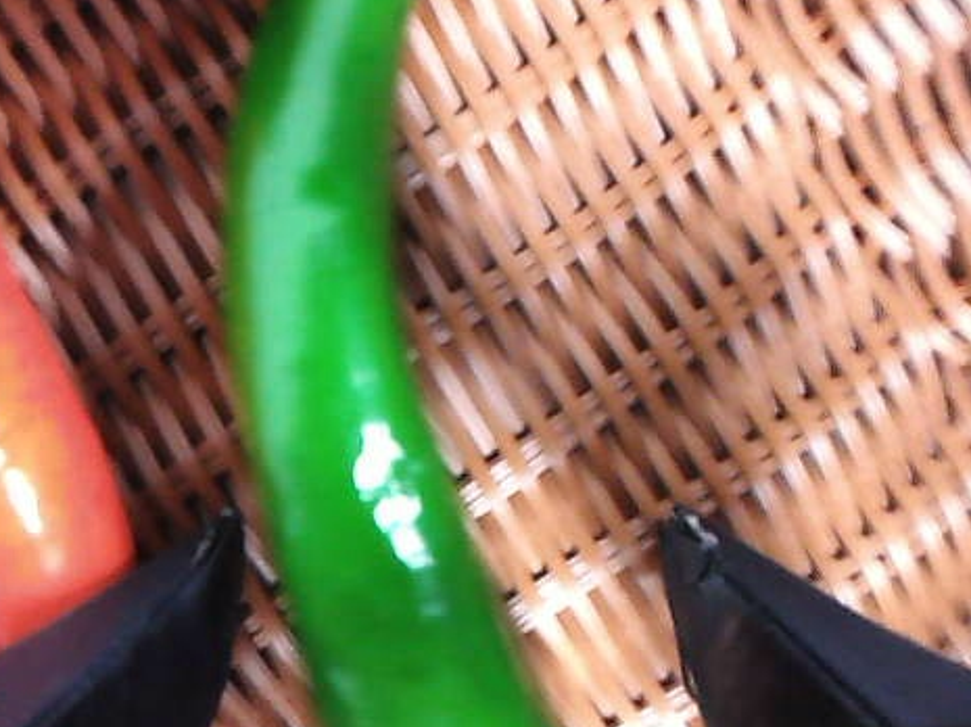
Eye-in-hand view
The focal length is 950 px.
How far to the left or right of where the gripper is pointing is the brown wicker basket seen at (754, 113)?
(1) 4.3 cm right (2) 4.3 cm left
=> 1
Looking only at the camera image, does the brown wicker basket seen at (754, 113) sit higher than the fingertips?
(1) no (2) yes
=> 2
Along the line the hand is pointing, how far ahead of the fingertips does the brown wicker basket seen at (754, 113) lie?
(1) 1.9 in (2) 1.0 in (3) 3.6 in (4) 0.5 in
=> 2
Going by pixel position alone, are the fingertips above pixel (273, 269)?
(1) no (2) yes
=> 1
